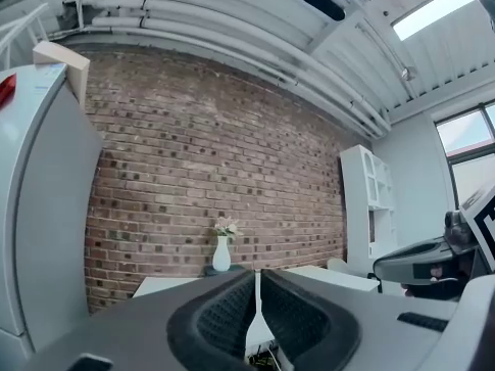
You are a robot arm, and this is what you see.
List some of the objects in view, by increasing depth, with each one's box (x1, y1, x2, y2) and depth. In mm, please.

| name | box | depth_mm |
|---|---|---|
| white vase | [212, 236, 231, 272] | 857 |
| white shelf | [341, 146, 397, 272] | 1458 |

